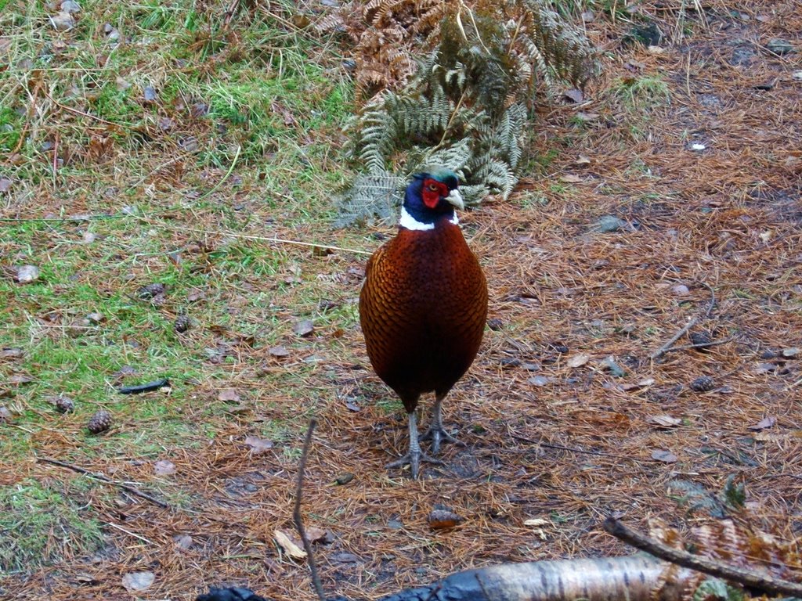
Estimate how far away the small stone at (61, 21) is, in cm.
755.5
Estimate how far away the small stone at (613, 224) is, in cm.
613.7
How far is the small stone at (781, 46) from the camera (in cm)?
775.8
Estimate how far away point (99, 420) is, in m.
4.324
